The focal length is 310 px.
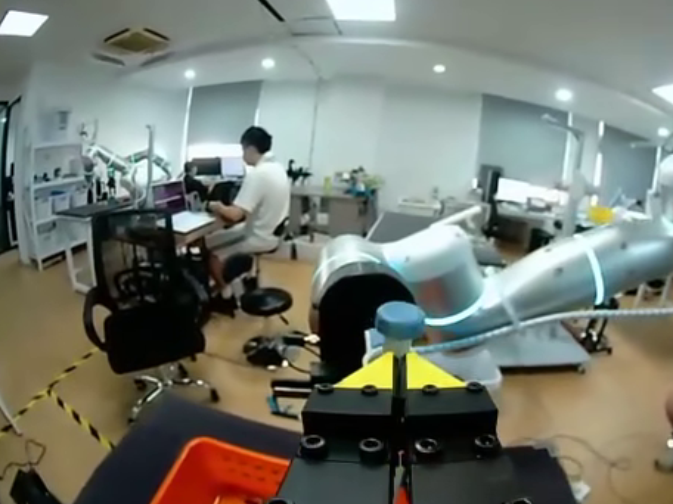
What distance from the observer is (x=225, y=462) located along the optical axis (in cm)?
31.2

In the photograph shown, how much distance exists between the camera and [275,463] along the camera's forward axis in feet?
0.97

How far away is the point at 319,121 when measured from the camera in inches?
186.38

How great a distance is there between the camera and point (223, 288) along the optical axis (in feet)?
7.30

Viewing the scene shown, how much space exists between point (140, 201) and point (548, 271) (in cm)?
269.0

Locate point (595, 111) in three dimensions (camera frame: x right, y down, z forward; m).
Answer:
(3.879, -2.209, 3.226)

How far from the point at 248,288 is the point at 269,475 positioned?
7.865 feet

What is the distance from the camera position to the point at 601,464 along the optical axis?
797mm

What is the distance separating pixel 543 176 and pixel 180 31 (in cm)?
572.9

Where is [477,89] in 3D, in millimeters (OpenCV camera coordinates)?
(2066, -2525, 3979)

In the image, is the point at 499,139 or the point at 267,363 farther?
the point at 499,139

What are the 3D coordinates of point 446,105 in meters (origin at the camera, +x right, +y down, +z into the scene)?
(1.651, -2.320, 4.312)

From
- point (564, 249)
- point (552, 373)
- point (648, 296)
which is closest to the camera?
point (564, 249)

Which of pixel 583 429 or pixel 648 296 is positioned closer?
pixel 583 429

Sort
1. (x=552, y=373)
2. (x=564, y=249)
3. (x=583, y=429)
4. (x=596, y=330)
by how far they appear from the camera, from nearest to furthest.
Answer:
(x=564, y=249) → (x=583, y=429) → (x=552, y=373) → (x=596, y=330)

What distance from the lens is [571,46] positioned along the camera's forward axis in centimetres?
186.6

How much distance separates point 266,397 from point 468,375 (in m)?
1.06

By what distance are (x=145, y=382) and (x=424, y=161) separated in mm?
4550

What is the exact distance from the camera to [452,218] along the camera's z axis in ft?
6.25

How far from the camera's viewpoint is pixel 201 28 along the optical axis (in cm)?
260.6

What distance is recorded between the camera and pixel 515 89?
11.469 feet

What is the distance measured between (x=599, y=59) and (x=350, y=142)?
3707 millimetres

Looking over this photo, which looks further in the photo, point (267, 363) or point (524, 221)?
point (524, 221)
